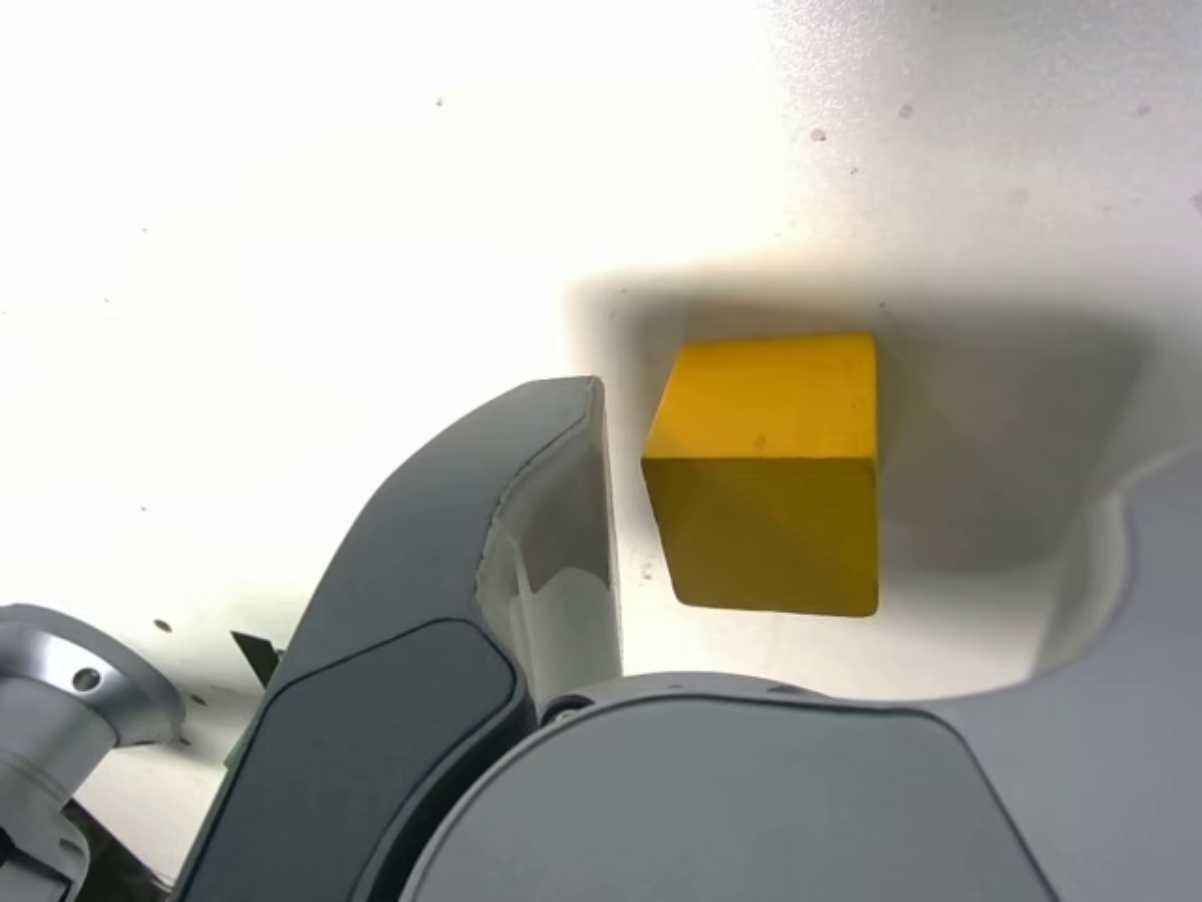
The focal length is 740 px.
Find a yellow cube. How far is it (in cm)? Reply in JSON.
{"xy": [769, 472], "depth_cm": 11.9}
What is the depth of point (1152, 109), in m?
0.11
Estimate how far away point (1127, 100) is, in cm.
11.1
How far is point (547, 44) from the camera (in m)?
0.13
